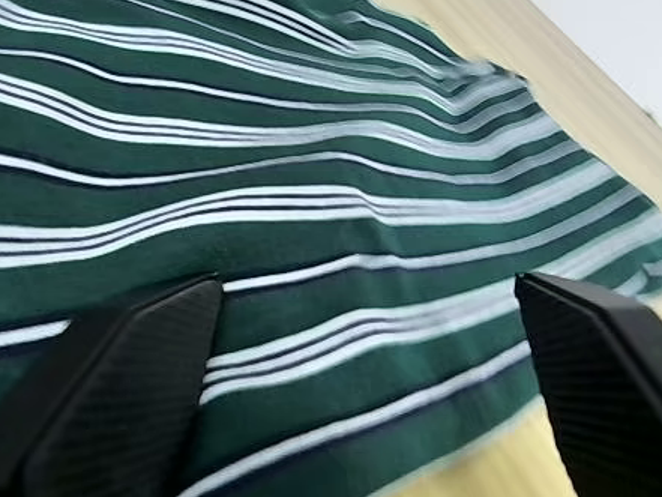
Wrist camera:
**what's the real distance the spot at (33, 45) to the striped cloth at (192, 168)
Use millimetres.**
Just about 54 millimetres.

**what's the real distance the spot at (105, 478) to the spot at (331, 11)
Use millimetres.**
Just about 249 millimetres.

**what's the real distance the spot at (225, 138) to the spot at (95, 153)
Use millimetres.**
Just about 38 millimetres.

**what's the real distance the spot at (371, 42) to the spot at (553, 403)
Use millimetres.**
Just about 229 millimetres.

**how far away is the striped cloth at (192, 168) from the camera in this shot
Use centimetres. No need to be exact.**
It's roughly 13 centimetres from the lens.

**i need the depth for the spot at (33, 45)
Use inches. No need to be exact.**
It's roughly 5 inches from the lens.

